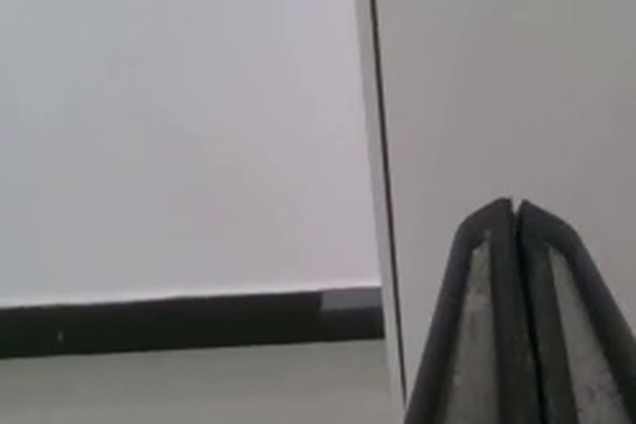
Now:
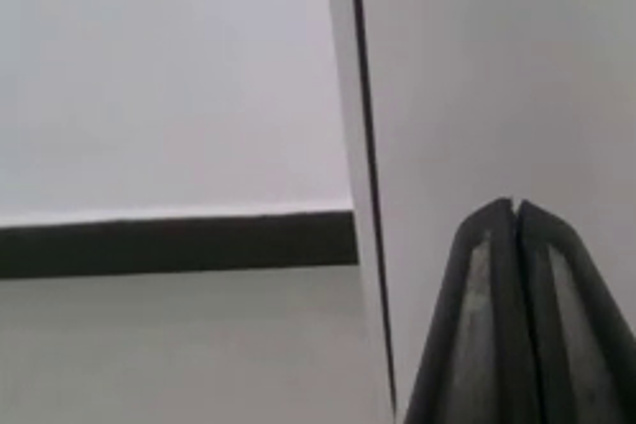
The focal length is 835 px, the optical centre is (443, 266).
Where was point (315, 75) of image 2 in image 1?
[344, 171]
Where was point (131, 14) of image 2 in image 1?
[211, 126]
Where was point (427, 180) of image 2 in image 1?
[431, 180]
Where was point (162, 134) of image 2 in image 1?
[224, 222]
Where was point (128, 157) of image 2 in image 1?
[197, 241]
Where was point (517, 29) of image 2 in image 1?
[483, 71]
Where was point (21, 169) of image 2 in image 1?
[112, 254]
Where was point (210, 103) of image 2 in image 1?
[264, 196]
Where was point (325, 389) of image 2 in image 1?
out of view
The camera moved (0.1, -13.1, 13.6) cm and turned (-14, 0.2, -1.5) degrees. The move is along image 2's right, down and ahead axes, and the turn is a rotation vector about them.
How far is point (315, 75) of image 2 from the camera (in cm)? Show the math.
Match in image 1: (344, 171)
Lens distortion: small
Without the rotation = (344, 171) rotated by (14, -0.2, 1.5) degrees = (340, -49)
Parallax in y = -49 − 75 = -124 px
Pixels from centre = -49 − 266 = -315 px
Depth = (focal length × move down − pixels from centre × move ahead) / parallax = (835 × (-13.1) − (-315) × 13.6) / (-124) = (-10938.5 − (-4284)) / (-124) = -6654.5 / (-124) = 53.7 cm
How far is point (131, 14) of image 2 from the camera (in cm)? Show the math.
Match in image 1: (211, 126)
Lens distortion: small
Without the rotation = (211, 126) rotated by (14, -0.2, 1.5) degrees = (197, -104)
Parallax in y = -104 − 14 = -118 px
Pixels from centre = -104 − 266 = -370 px
Depth = (focal length × move down − pixels from centre × move ahead) / parallax = (835 × (-13.1) − (-370) × 13.6) / (-118) = (-10938.5 − (-5032)) / (-118) = -5906.5 / (-118) = 50.1 cm
